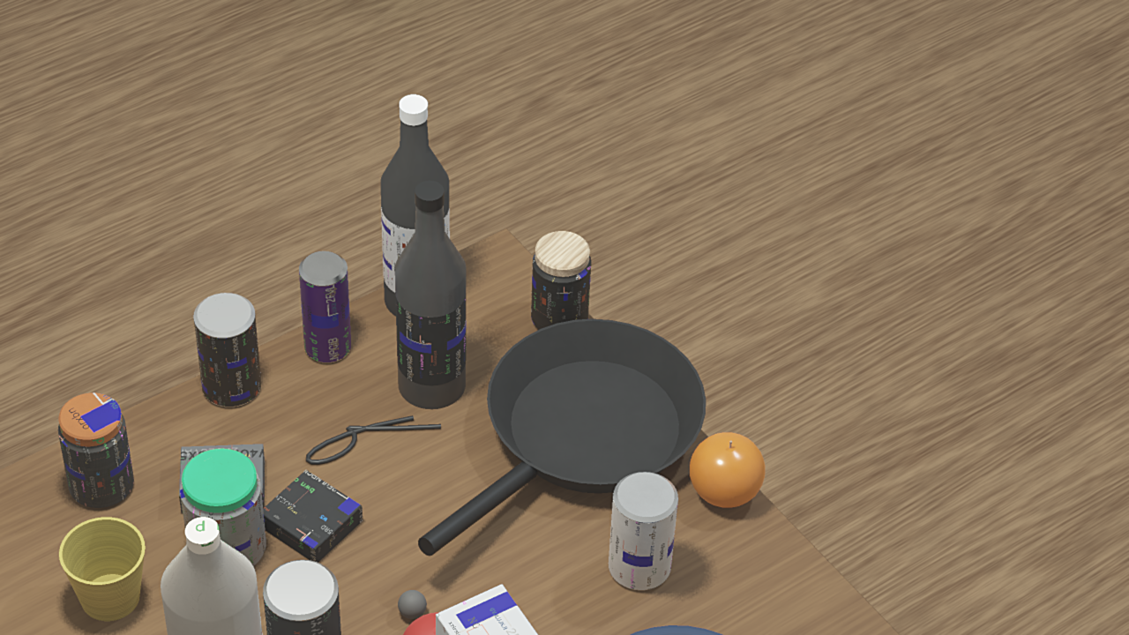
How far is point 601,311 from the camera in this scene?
4087 millimetres

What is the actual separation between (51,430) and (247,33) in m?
1.00

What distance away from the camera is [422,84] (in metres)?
4.46

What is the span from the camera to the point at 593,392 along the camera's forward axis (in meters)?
2.72

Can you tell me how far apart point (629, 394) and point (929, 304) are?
1.51 m

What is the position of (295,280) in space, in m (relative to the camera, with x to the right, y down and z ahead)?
(-0.456, -0.063, 4.115)

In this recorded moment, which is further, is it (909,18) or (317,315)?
(909,18)

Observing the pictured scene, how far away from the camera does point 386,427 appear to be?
8.773 feet

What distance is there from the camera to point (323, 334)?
2.70m

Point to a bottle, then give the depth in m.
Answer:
(430,308), 2.581 m

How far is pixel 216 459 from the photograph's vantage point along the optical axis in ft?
8.16

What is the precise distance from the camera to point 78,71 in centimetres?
445.7

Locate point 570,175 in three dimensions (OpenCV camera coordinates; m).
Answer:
(0.010, -0.251, 4.310)

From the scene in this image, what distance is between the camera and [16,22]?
454.6 centimetres

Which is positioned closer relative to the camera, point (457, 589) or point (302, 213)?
point (457, 589)

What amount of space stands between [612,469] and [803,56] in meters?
2.05

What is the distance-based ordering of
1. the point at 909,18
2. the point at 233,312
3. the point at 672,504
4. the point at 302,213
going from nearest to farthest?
the point at 672,504, the point at 233,312, the point at 302,213, the point at 909,18

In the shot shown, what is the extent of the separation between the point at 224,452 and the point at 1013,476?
1743 millimetres
